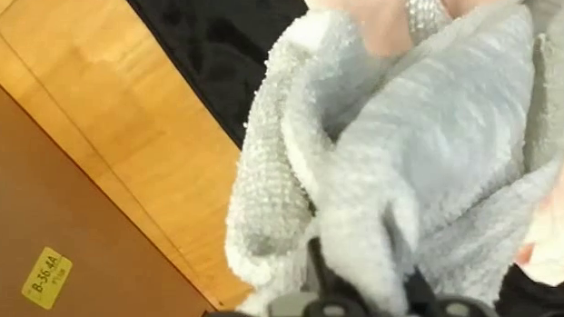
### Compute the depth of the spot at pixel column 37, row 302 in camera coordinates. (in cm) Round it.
I'd say 46 cm.

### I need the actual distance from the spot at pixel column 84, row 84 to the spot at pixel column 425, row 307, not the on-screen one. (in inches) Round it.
17 in

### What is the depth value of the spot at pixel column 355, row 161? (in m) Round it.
0.15 m, roughly.

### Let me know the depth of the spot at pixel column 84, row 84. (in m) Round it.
0.52 m or so.

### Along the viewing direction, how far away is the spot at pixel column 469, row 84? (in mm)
The spot at pixel column 469, row 84 sits about 173 mm away.

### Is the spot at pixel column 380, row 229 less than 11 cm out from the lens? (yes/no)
No

